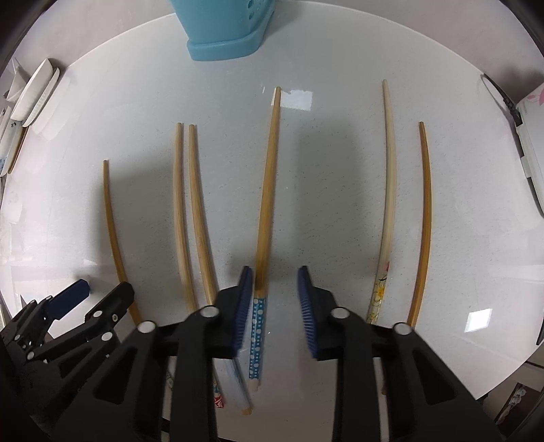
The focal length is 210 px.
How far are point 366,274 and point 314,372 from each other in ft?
0.249

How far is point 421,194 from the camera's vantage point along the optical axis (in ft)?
0.418

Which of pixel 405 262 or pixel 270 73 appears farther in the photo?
pixel 270 73

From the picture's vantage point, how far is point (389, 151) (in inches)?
5.21

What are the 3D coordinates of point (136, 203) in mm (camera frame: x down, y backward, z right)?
(-14, -132, -106)

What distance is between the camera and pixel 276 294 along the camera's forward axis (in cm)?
12.2

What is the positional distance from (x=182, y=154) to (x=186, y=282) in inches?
3.52

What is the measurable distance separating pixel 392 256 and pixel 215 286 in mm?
117

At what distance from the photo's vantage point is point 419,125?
0.135 meters

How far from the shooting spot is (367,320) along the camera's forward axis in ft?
0.384

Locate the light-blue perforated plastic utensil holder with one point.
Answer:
(224, 30)

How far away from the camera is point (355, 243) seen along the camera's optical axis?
4.91 inches

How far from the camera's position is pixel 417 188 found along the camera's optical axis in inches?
5.05

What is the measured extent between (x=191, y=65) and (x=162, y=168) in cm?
11.3

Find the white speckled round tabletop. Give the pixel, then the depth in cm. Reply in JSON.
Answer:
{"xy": [340, 221], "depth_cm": 12.7}

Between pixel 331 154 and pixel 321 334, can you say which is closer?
pixel 321 334

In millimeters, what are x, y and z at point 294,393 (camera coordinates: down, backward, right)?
(122, -111, 13)

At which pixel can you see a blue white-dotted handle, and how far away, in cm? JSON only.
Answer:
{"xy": [257, 338], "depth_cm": 11.8}

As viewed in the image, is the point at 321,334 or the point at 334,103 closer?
the point at 321,334

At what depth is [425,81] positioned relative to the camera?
143 mm
